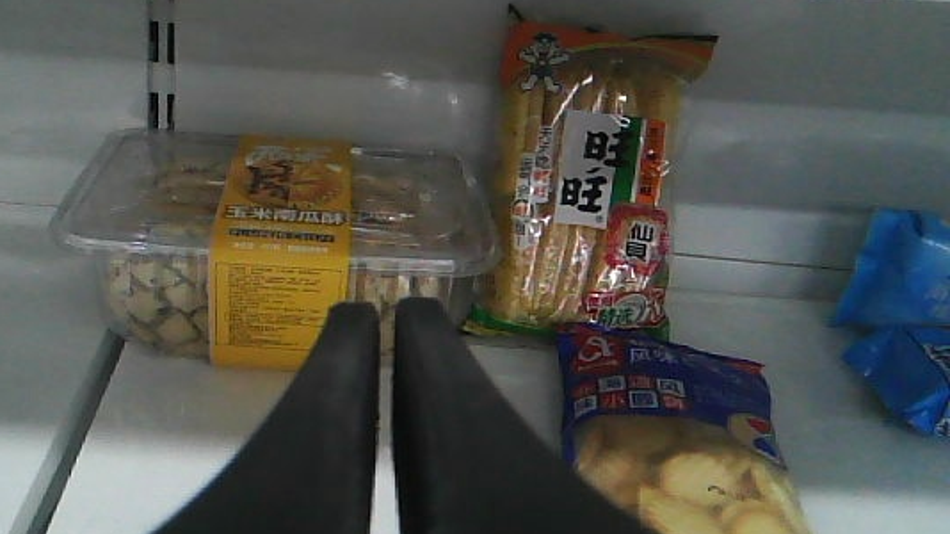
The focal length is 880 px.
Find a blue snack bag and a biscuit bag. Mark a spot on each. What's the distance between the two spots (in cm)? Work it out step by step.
Blue snack bag: at (901, 282), depth ≈ 54.9 cm
Biscuit bag: at (587, 98), depth ≈ 53.5 cm
Gap across the image ≈ 22.6 cm
Depth gap = 54.9 − 53.5 = 1.4 cm
Straight-line distance = √(gap across the image² + depth gap²) = √(22.6² + 1.4²) = 22.6 cm
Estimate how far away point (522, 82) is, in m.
0.543
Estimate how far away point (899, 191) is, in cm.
61.1
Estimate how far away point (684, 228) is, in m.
0.624
